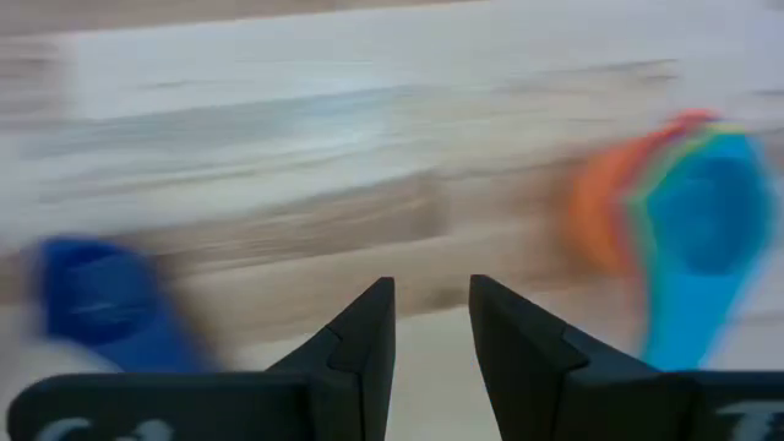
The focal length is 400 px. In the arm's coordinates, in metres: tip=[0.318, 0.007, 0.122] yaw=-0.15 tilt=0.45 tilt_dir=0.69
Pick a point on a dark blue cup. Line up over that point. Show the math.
Dark blue cup: pixel (98, 306)
Spot straight below the gripper: (350, 256)
Error right in the picture ≈ -0.119 m
Error up in the picture ≈ -0.019 m
Picture right, in the arm's axes = (cos(yaw), sin(yaw)) = (cos(-0.15), sin(-0.15)) = (0.989, -0.149)
Picture up, in the arm's axes = (-sin(yaw), cos(yaw)) = (0.149, 0.989)
Move = error right · picture right + error up · picture up = -0.119 · (0.989, -0.149) + (-0.019) · (0.149, 0.989) = (-0.121, -0.001) m
Target = tip + move = (0.318, 0.007) + (-0.121, -0.001) = (0.197, 0.006) m
Length of the move = √((-0.121)² + (-0.001)²) = 0.121 m
Lined up before the move (within 0.02 m)? 0.121 ≥ 0.02, so no
